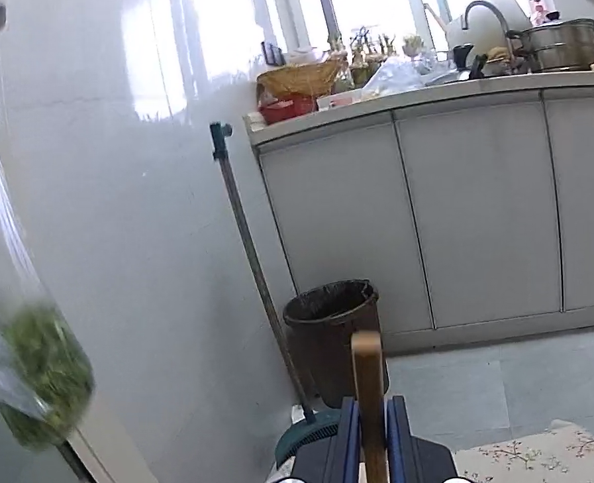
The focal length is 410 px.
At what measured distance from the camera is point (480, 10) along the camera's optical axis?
3.769 feet

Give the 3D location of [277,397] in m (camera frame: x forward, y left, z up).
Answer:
(1.021, 0.059, -0.406)

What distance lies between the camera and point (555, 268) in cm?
98.7

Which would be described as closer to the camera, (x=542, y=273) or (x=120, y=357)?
(x=120, y=357)

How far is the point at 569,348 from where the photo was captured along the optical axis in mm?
961

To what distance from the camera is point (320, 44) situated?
1.708m

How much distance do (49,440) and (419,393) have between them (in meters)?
0.981

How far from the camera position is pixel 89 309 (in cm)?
55.9

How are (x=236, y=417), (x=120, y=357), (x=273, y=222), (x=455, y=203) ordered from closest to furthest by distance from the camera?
(x=120, y=357) < (x=236, y=417) < (x=455, y=203) < (x=273, y=222)

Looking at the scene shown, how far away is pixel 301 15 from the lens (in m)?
1.671

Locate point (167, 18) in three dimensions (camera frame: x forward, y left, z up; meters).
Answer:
(0.847, 0.329, 0.541)

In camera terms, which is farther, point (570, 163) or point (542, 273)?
point (542, 273)

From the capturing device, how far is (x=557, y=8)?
1185 millimetres

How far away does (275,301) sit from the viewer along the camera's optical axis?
1.129 metres

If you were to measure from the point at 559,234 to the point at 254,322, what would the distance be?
857 millimetres

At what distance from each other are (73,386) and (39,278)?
85 millimetres

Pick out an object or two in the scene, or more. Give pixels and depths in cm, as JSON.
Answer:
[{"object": "white cabinets", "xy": [480, 217], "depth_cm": 102.6}, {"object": "wicker basket", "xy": [300, 81], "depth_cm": 117.6}, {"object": "wooden chopstick", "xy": [371, 436], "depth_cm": 10.5}, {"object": "faucet", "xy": [502, 18], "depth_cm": 114.8}, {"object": "dark waste bin", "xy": [333, 336], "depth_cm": 96.9}]

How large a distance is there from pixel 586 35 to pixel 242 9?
1105mm
